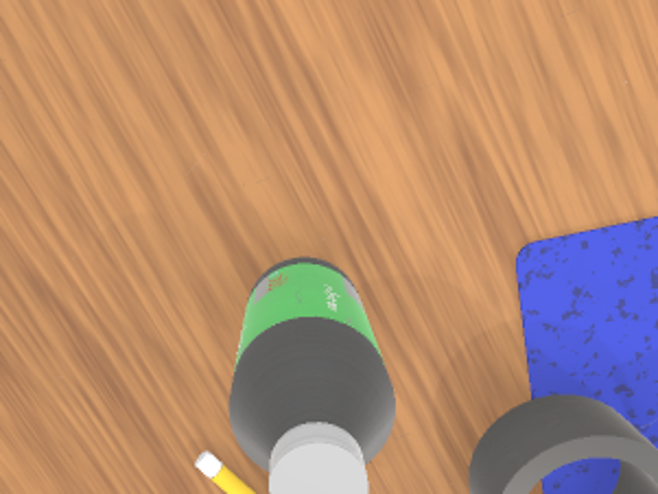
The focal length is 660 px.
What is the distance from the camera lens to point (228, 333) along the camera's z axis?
36.0 cm

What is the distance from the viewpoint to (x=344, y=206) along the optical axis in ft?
1.147

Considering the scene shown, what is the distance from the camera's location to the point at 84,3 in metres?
0.320

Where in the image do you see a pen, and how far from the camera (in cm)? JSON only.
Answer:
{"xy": [237, 488], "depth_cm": 37.0}

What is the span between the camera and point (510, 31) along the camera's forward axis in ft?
1.107

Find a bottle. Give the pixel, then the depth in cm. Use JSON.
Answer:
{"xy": [311, 392], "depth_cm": 21.7}

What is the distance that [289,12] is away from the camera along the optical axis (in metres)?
0.328

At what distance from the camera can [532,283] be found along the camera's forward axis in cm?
36.3

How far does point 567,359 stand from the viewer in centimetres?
37.4

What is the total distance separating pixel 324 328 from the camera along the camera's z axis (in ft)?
0.793
